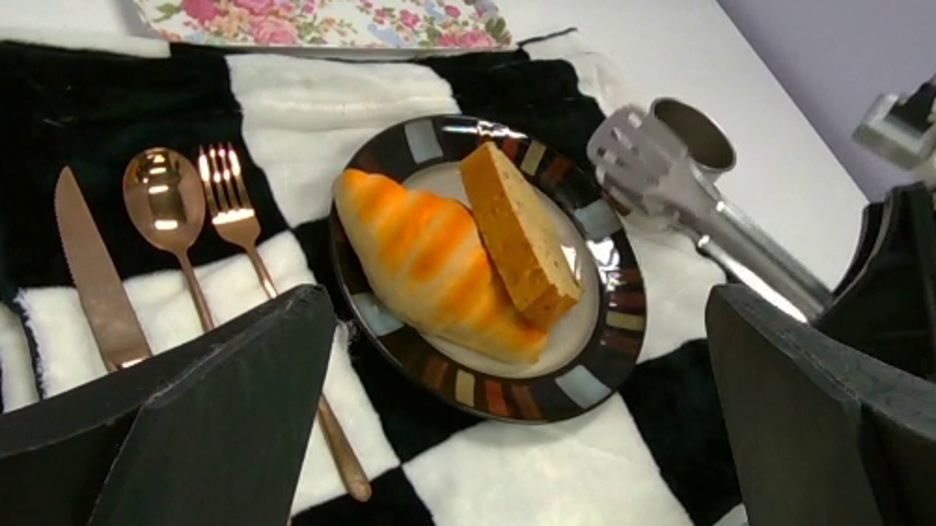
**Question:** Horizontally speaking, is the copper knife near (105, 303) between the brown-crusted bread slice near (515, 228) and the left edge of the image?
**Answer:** yes

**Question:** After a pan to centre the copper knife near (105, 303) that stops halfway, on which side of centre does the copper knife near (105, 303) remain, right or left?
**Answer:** left

